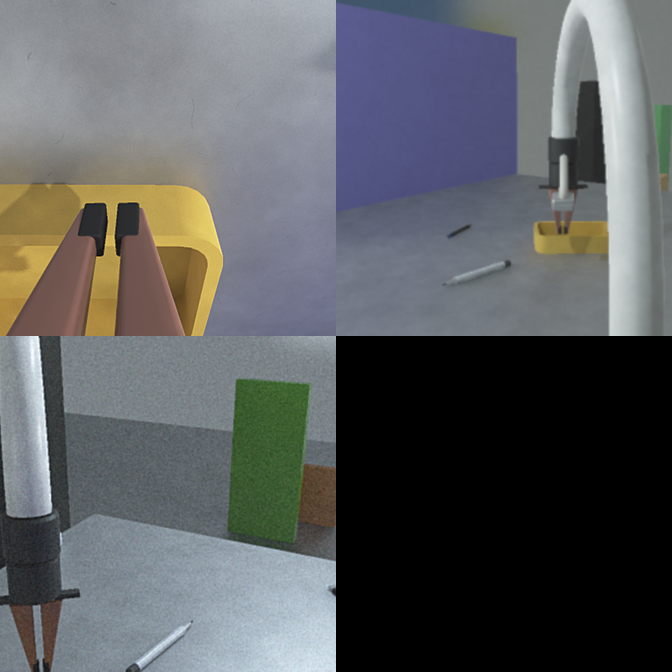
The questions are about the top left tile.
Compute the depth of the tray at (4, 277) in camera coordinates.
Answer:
~19.0 cm
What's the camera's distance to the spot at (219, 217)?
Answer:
~17.4 cm
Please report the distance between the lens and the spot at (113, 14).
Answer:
~10.7 cm
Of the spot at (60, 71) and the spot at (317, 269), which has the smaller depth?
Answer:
the spot at (60, 71)
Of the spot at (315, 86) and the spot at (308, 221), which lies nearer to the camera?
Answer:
the spot at (315, 86)
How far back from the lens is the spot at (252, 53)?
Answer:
~12.0 cm
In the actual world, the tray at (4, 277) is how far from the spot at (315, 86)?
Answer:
~21.8 cm
